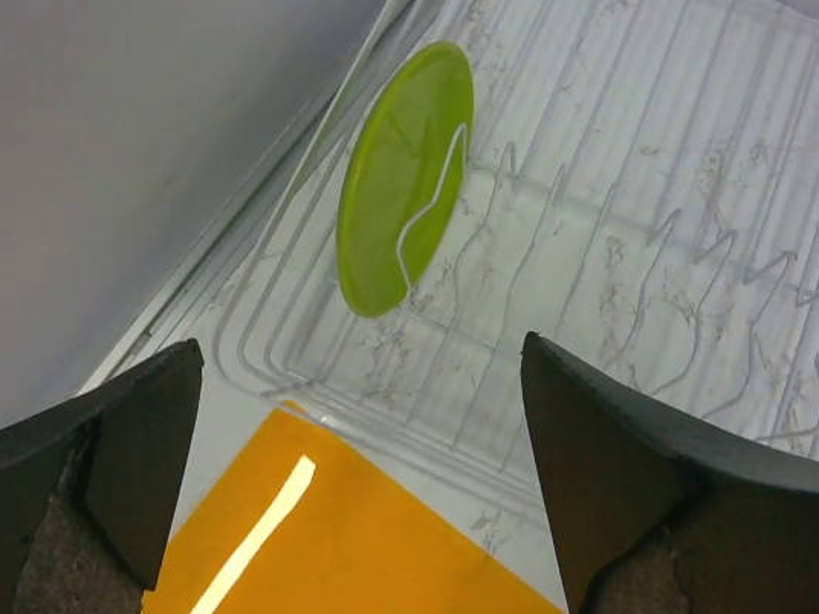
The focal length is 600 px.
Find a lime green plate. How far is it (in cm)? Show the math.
Pixel: (413, 141)
Endpoints: (361, 315), (445, 41)
Apparent span = √((445 - 361)² + (315 - 41)²) = 287 px
Physical span ≈ 14.2 cm
Distance from the camera = focal length × physical span / apparent span = 600 × 14.2 / 287 = 29.7 cm
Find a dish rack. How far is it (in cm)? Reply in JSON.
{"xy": [651, 220], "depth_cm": 39.3}
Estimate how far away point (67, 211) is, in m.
0.303
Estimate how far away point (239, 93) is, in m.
0.374
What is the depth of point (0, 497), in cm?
6.8
